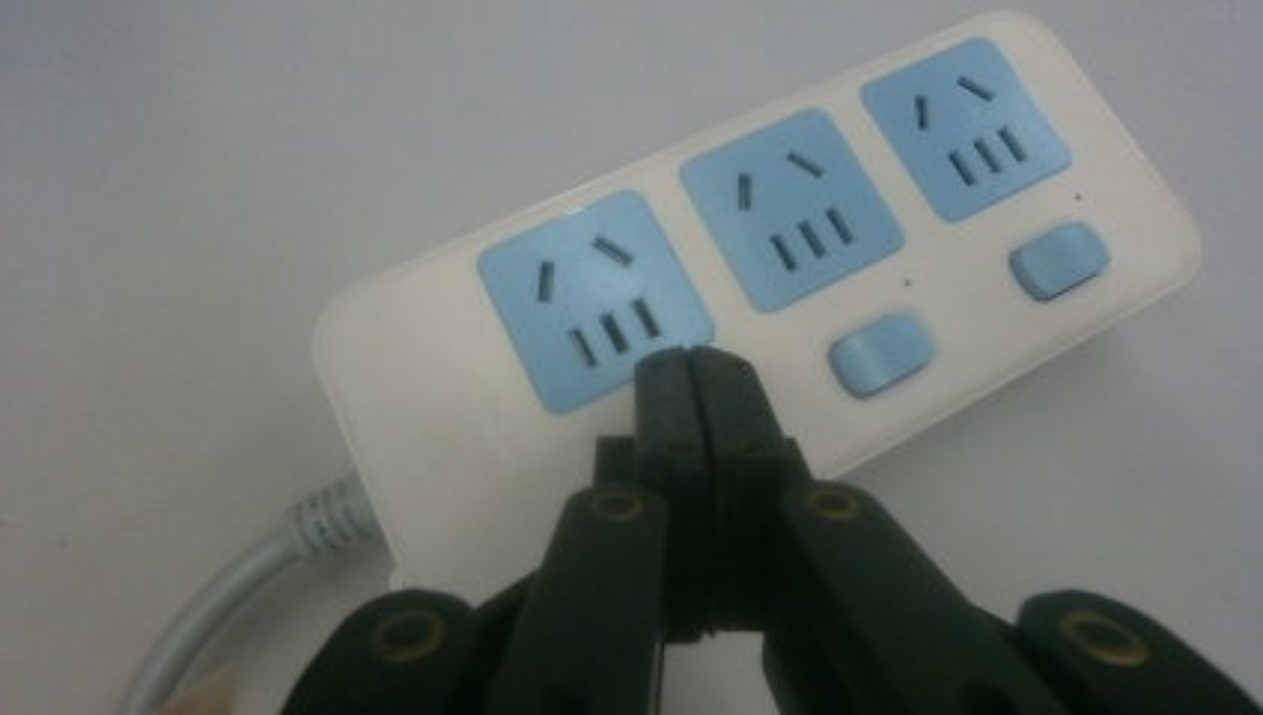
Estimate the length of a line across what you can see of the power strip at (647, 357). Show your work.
Real size ≈ 16.4 cm
Edge pixels: (363, 480), (1135, 147)
Size in pixels = √((1135 - 363)² + (480 - 147)²) = 841 px
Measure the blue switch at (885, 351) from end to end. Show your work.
Real size ≈ 1.8 cm
Edge pixels: (840, 376), (924, 330)
Size in pixels = √((924 - 840)² + (376 - 330)²) = 96 px
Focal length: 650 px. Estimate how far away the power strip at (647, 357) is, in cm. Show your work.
Distance = focal length · real size / size in pixels = 650 · 16.4 / 841 = 12.7 cm
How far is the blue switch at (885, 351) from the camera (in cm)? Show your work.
Distance = focal length · real size / size in pixels = 650 · 1.8 / 96 = 12.2 cm
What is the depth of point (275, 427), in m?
0.140
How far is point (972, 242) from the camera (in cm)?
12.5
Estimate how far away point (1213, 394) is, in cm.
15.3
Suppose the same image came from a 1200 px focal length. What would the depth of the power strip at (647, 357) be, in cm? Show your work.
Distance = focal length · real size / size in pixels = 1200 · 16.4 / 841 = 23.4 cm
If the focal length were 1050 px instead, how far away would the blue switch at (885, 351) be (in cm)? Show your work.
Distance = focal length · real size / size in pixels = 1050 · 1.8 / 96 = 19.7 cm
